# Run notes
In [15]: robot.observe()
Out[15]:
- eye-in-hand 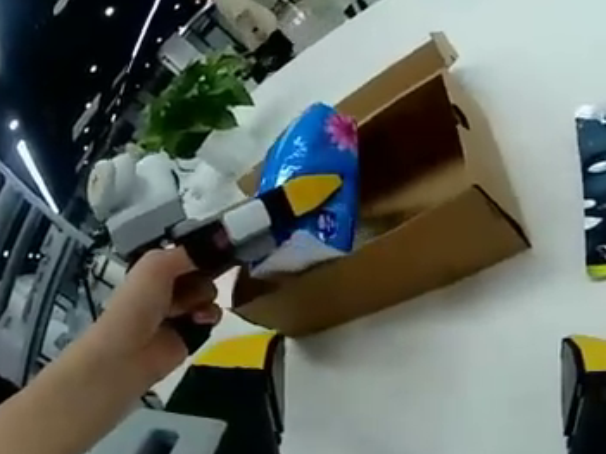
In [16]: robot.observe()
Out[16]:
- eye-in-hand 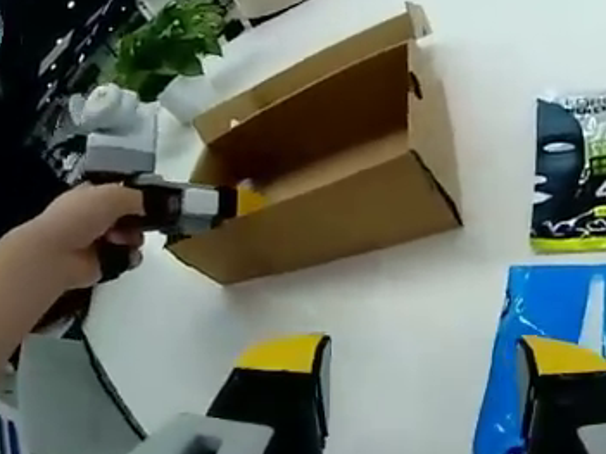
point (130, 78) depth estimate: 31 inches.
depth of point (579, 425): 2 inches.
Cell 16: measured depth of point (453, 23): 17 inches.
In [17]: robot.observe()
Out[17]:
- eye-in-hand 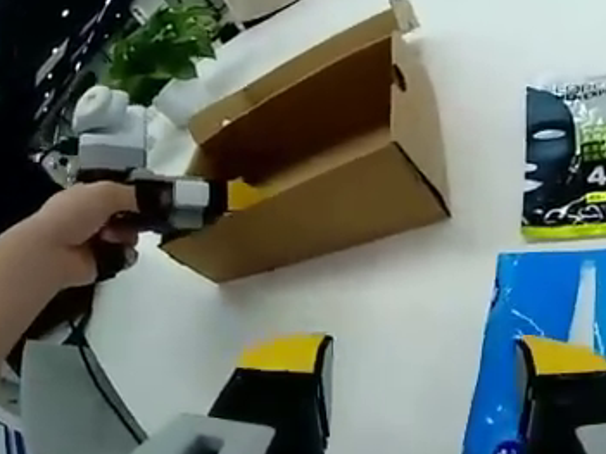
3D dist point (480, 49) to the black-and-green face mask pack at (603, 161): 9 inches.
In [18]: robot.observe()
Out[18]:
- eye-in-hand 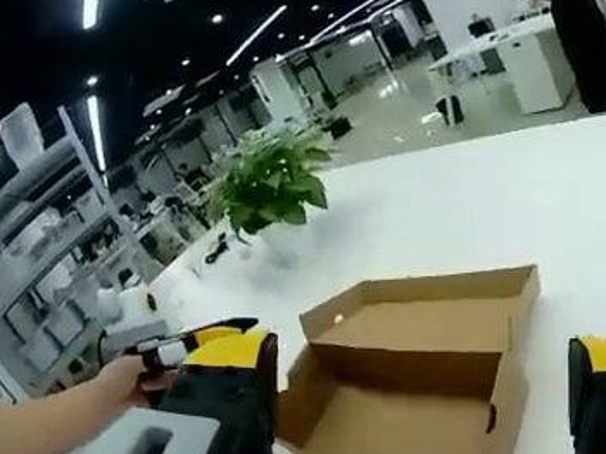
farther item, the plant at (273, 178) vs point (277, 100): Point (277, 100).
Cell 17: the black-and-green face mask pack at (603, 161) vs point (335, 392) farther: Point (335, 392).
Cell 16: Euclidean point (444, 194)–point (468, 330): 4 inches.
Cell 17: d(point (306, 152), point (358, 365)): 10 inches.
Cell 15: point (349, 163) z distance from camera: 12 inches.
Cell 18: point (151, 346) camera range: 15 inches.
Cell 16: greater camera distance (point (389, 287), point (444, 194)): Point (389, 287).
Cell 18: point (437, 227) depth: 29 inches.
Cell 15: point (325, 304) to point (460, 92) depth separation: 2 inches.
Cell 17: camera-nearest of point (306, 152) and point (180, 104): Point (306, 152).
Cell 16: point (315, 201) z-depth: 10 inches.
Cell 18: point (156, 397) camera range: 15 inches.
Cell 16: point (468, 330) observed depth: 8 inches.
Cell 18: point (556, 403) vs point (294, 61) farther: Point (294, 61).
